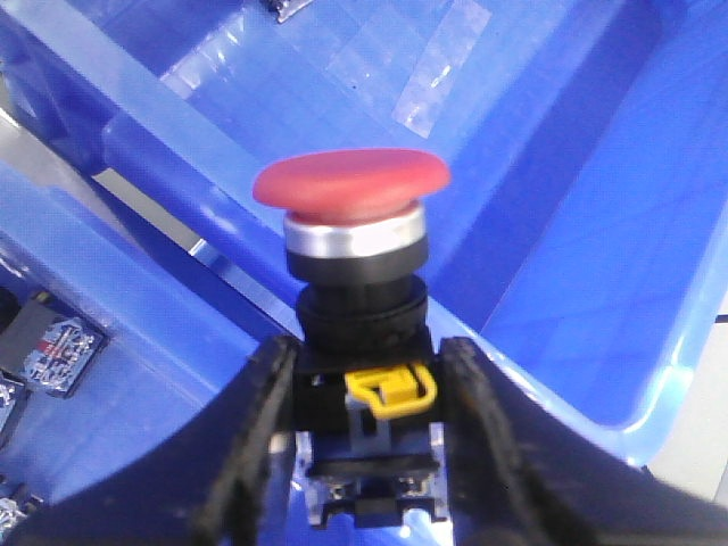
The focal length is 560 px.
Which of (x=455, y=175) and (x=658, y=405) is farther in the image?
(x=455, y=175)

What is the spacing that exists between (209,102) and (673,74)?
1.023ft

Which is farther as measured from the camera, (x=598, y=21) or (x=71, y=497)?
(x=598, y=21)

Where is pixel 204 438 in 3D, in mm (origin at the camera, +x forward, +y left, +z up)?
(75, 21, -25)

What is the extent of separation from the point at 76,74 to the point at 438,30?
0.295 metres

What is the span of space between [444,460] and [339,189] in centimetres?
5.4

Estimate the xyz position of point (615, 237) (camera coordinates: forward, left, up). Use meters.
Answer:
(0.294, -0.131, 0.006)

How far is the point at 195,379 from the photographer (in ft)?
0.502

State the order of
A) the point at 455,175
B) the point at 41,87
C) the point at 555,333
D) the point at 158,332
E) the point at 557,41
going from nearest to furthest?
the point at 158,332, the point at 41,87, the point at 555,333, the point at 455,175, the point at 557,41

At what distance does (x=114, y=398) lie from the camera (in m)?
0.280

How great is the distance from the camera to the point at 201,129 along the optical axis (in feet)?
0.559

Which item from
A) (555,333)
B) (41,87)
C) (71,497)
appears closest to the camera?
(71,497)

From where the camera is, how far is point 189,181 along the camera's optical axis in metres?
0.180

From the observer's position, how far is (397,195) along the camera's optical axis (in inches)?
3.86

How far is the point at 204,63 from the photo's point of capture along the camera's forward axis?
350mm

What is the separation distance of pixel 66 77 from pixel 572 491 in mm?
207

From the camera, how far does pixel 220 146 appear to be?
171 millimetres

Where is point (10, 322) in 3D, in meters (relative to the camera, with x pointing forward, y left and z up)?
(0.258, 0.163, -0.034)

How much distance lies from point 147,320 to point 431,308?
0.278 ft

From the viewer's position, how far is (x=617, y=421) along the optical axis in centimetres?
19.5

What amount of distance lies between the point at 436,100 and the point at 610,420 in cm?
25.4

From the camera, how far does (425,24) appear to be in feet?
1.328

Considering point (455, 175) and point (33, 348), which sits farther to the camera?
point (455, 175)
